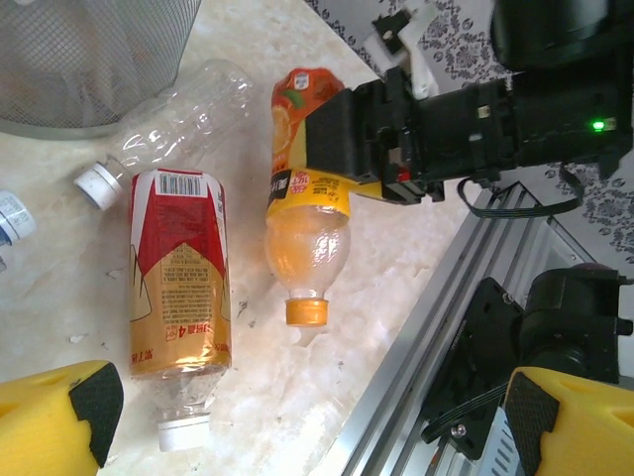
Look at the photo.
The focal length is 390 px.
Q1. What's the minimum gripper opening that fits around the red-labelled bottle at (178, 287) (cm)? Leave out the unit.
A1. 6.2

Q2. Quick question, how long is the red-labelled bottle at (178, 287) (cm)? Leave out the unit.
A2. 17.8

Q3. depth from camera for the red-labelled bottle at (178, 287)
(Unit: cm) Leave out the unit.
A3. 24.3

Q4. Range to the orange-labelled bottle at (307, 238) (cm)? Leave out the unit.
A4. 26.8

